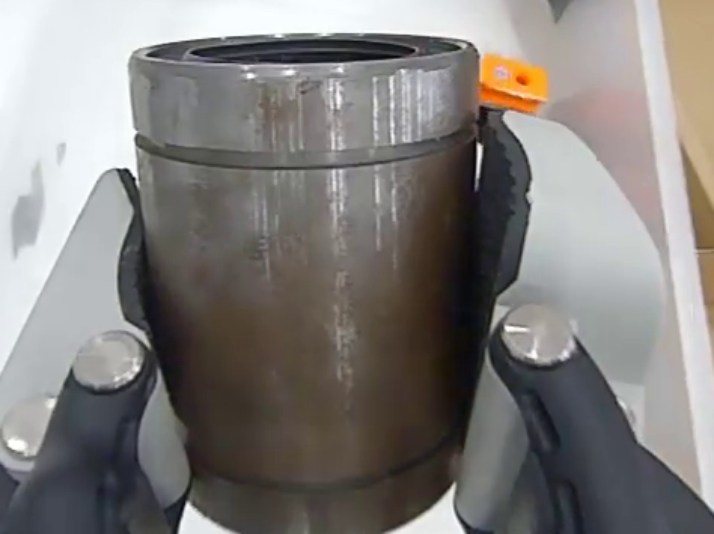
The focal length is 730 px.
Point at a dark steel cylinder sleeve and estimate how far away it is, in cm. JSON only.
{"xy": [303, 315], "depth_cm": 9.7}
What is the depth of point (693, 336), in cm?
20.5
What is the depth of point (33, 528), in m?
0.070
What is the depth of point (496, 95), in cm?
28.4
